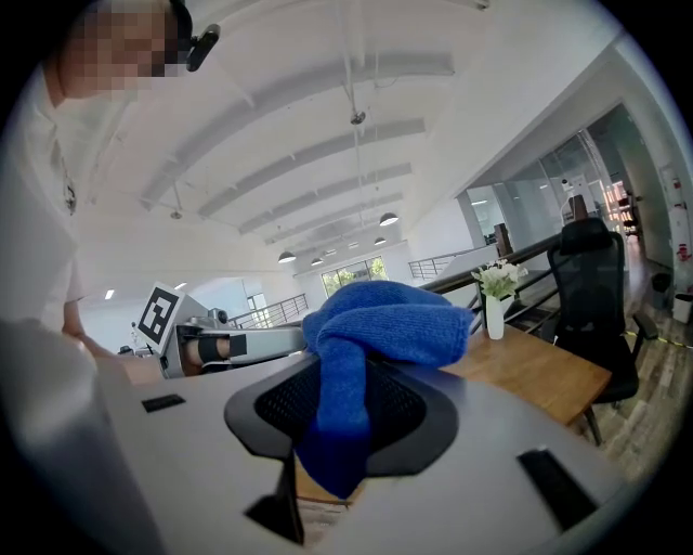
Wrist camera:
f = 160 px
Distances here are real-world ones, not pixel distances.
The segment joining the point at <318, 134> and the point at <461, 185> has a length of two hundred eighty-two centimetres.
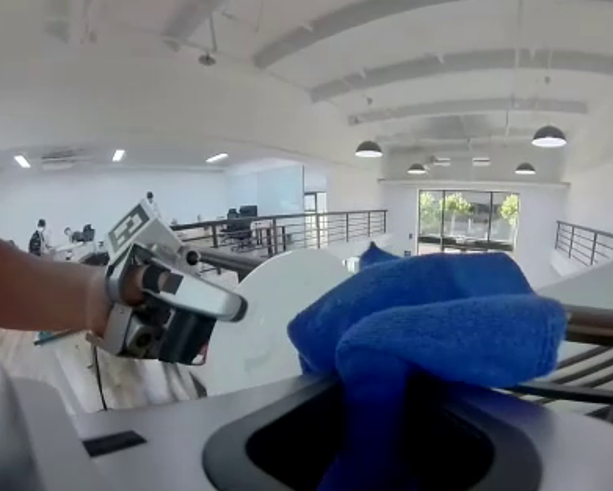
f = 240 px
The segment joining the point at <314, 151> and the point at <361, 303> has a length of five hundred sixty-eight centimetres.
